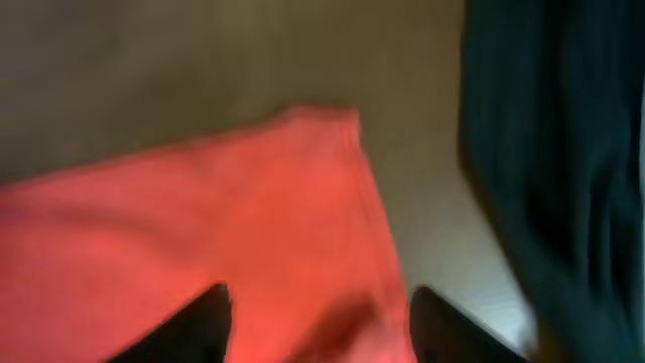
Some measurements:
The red cloth located at [245, 208], left of the hand or right of it?
left
remaining TCP advance to the red cloth located at [245, 208]? Answer in metres. A rough figure will do. Digits only.
0.15
